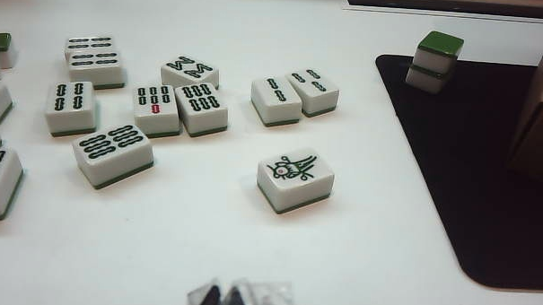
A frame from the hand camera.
If a sheet slid horizontally across the camera's lens and covered the green tile seen at [442, 44] before the mahjong tile seen at [110, 154], which side did it come in from, right or left?
Right.

Which half of the frame is the better place to drop a tool that must not touch the green tile seen at [442, 44], left or right?
Left.

If the gripper visits the mahjong tile seen at [110, 154] and then comes home, is the homeward part of the trip rightward as seen from the wrist camera?
Yes.

Calling sorted(objects, key=lambda o: o.y) on pixel coordinates with y pointing down, which is last, the mahjong tile seen at [110, 154] or the green tile seen at [442, 44]?
The mahjong tile.

